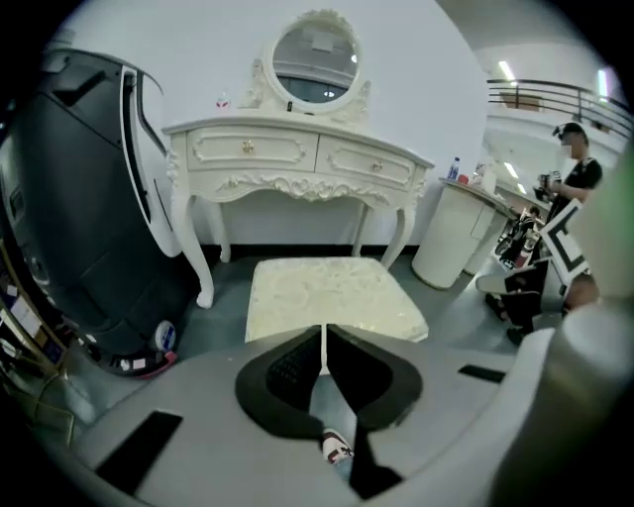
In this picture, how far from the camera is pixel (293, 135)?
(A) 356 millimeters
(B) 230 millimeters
(A)
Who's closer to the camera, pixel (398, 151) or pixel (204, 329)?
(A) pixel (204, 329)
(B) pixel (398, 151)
(B)
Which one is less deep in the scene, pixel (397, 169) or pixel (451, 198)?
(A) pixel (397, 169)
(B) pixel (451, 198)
(A)
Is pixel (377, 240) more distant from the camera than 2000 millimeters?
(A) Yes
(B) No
(B)
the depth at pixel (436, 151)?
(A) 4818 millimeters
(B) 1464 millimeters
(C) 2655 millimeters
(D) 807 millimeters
(D)
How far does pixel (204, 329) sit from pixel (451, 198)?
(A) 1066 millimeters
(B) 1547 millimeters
(B)
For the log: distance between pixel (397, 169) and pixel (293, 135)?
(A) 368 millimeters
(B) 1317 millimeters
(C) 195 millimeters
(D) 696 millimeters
(A)
